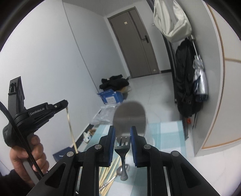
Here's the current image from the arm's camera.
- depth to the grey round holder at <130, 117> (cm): 26.4
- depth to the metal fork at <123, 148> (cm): 11.3
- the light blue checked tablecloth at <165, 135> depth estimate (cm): 31.8
